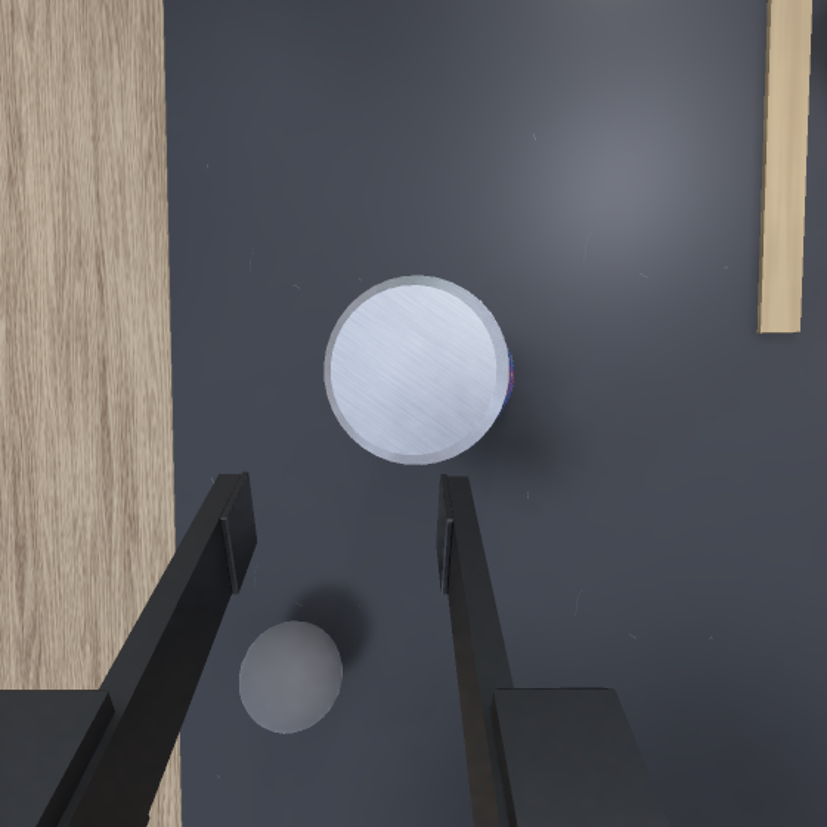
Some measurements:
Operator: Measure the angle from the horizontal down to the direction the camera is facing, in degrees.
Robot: Approximately 78°
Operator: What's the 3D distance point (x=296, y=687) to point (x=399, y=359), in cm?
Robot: Approximately 19 cm
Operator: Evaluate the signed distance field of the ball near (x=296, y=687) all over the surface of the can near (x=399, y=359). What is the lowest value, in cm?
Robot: Approximately 13 cm
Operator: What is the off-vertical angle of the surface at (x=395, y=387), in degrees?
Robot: Approximately 90°
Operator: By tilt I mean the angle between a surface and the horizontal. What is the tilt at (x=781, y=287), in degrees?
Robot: Approximately 0°
